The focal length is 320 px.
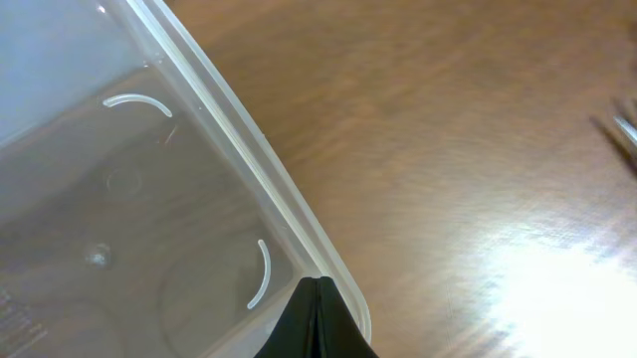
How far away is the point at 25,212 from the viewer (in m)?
0.18

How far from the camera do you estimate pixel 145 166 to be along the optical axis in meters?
0.19

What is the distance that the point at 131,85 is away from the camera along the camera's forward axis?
19.4cm

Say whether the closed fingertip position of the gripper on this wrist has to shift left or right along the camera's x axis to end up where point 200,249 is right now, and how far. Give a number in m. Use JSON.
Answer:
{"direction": "left", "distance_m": 0.067}

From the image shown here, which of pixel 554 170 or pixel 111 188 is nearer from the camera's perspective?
pixel 111 188

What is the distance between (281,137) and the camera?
0.653ft

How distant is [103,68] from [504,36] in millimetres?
266

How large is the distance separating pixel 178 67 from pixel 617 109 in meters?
0.30

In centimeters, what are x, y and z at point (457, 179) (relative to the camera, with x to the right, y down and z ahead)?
(8.8, 0.0, 20.7)

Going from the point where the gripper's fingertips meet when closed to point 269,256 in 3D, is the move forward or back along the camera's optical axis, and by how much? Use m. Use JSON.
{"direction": "forward", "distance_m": 0.093}

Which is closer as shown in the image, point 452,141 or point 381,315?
point 381,315

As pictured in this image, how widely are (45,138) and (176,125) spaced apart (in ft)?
0.24

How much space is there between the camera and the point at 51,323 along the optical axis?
171mm

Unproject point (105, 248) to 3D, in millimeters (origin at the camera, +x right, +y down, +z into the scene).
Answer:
(-120, 38, 179)

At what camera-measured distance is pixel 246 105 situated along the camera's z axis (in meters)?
0.20

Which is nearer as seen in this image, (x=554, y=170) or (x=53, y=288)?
(x=53, y=288)

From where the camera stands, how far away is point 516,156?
0.702 feet

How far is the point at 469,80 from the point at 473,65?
1.2 cm

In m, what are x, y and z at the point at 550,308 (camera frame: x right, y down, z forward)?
(0.146, 0.081, 0.201)

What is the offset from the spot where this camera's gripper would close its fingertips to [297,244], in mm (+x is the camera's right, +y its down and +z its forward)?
(-12, 4, 96)

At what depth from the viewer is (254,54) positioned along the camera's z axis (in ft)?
0.67

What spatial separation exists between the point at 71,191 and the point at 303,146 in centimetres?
13.5

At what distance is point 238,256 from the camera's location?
18.6 cm

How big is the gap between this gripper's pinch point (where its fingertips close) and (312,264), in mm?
96

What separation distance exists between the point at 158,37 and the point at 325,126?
0.12 metres
